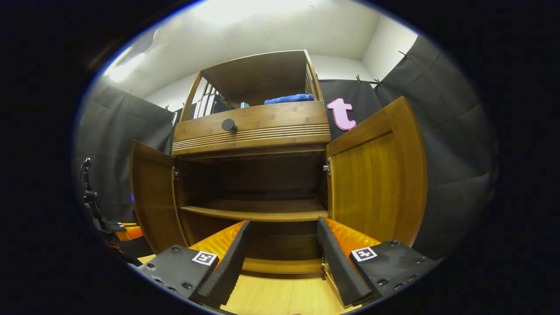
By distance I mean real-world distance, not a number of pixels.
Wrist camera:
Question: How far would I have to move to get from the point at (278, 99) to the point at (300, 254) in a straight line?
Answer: I'd say 882 mm.

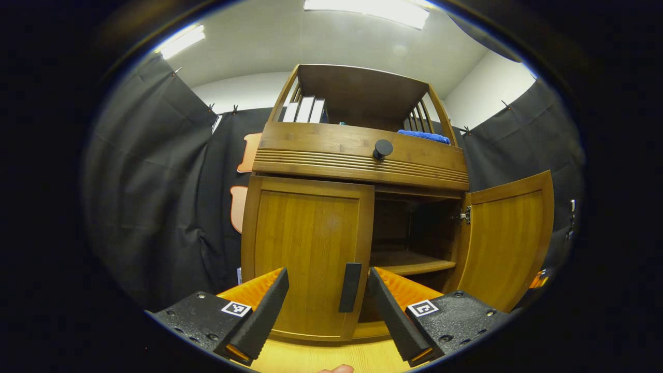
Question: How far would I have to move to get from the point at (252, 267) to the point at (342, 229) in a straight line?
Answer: I'd say 221 mm.

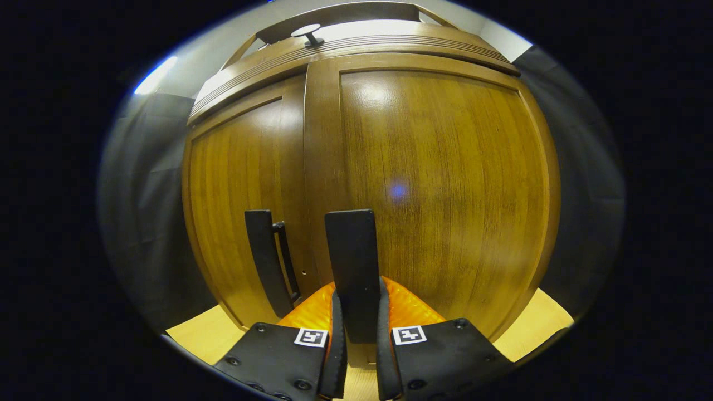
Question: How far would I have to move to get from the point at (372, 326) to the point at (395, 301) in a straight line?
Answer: I'd say 31 mm.

